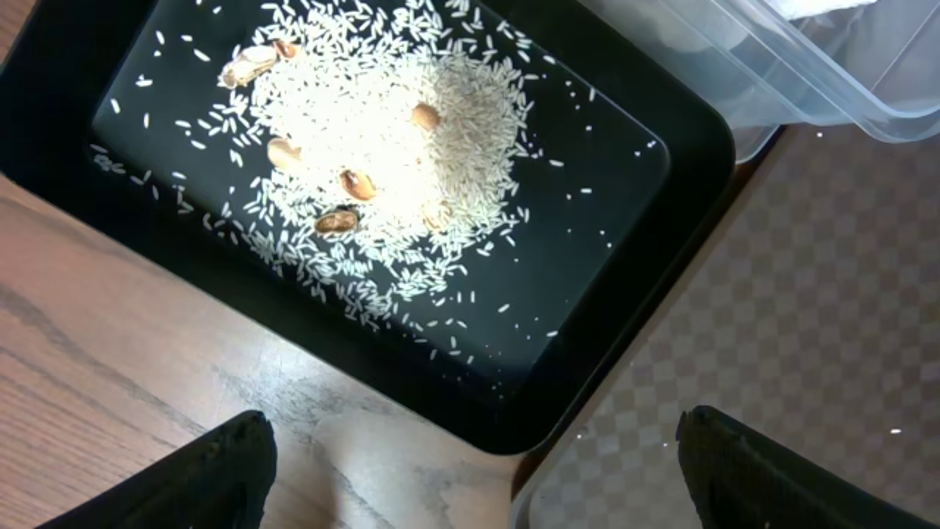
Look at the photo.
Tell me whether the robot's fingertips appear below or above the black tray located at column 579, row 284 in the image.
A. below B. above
A

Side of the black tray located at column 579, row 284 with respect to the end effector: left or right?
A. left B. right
B

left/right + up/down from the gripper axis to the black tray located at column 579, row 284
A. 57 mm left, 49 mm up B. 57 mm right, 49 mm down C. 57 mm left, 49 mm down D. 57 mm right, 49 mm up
B

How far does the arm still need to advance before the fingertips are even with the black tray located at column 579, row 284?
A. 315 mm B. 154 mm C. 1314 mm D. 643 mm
B

